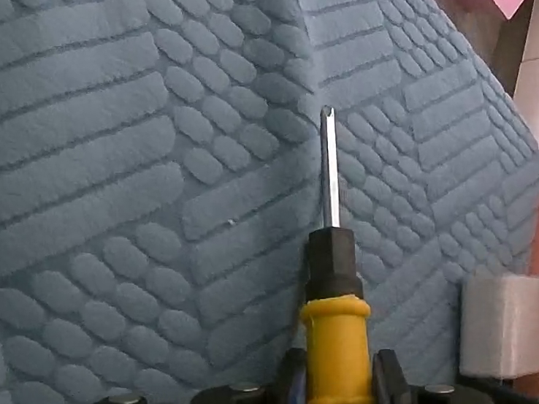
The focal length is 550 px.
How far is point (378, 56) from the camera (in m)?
0.215
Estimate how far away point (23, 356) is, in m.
0.116
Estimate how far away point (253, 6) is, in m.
0.173
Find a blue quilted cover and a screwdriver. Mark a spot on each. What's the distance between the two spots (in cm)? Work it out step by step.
Blue quilted cover: pixel (51, 105), depth ≈ 12.6 cm
Screwdriver: pixel (336, 353), depth ≈ 13.2 cm
Difference in the image plane ≈ 9.7 cm
Depth difference = 13.2 - 12.6 = 0.6 cm
Total distance = √(difference in the image plane² + depth difference²) = √(9.7² + 0.6²) = 9.7 cm
